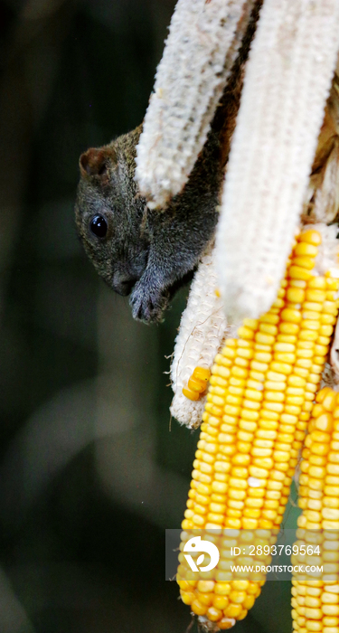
Q1. what is the distance from camera to the squirrel located at x=143, y=230 minus the distance to the corn cob located at x=196, y=342
Options: 0.073 metres | 0.035 metres | 0.050 metres | 0.107 metres
A1. 0.073 metres

Q2. Of the spot at x=234, y=508 and the spot at x=112, y=354, is the latter farther from the camera?
Options: Yes | No
A2. Yes

Q3. The spot at x=295, y=453 is how far from the camera?
Options: 0.201 metres | 0.132 metres | 0.306 metres
A3. 0.201 metres

Q4. Estimate, in the real 3D scene, the distance from the corn cob located at x=196, y=342 to the squirrel located at x=143, y=230.
Options: 0.141 metres | 0.358 metres | 0.225 metres | 0.089 metres
A4. 0.089 metres

Q5. Between the spot at x=244, y=396 and the spot at x=234, y=508, what's the distance?
Options: 0.061 metres | 0.033 metres | 0.112 metres | 0.209 metres
A5. 0.033 metres

Q6. I'd like the distance from the camera to the spot at x=244, y=396.
Options: 0.124 metres | 0.200 metres
A6. 0.200 metres

Q7. Estimate the real-world distance between the spot at x=295, y=453 and the spot at x=112, y=354.
Options: 0.135 metres | 0.061 metres | 0.091 metres | 0.201 metres
A7. 0.135 metres

